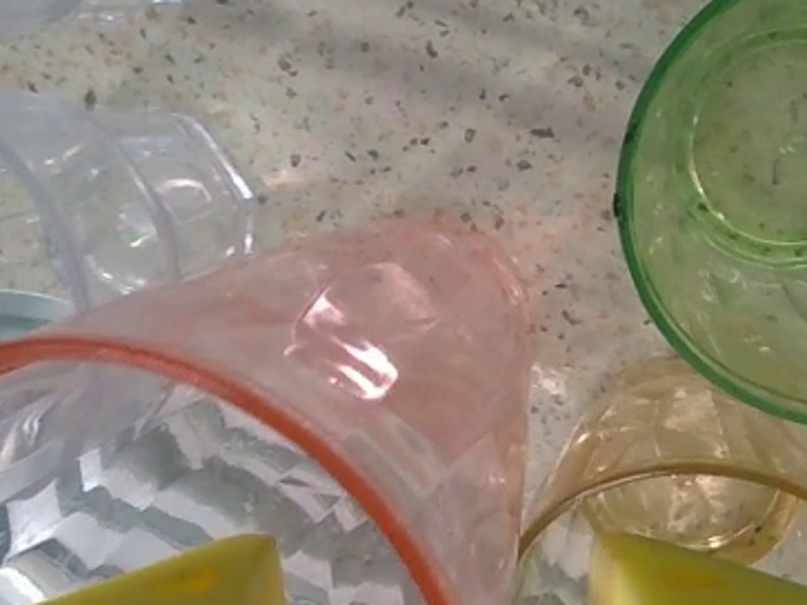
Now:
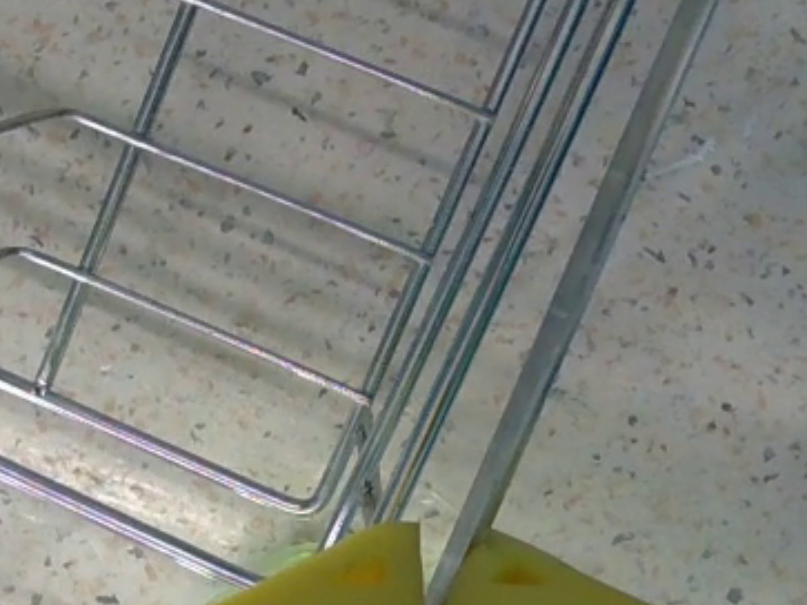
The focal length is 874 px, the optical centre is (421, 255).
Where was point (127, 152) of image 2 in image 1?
out of view
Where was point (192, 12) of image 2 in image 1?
out of view
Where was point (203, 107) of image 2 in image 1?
out of view
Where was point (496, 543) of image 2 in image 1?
on the gripper
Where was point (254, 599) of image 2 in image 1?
on the gripper
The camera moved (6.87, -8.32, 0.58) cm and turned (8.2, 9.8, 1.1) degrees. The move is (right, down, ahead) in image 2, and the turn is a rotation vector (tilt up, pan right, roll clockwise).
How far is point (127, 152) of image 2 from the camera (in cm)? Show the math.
In image 1: out of view, so can't triangulate
Depth by eye ~ 20.1 cm
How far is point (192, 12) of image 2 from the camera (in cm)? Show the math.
In image 1: out of view, so can't triangulate
Depth by eye ~ 19.7 cm
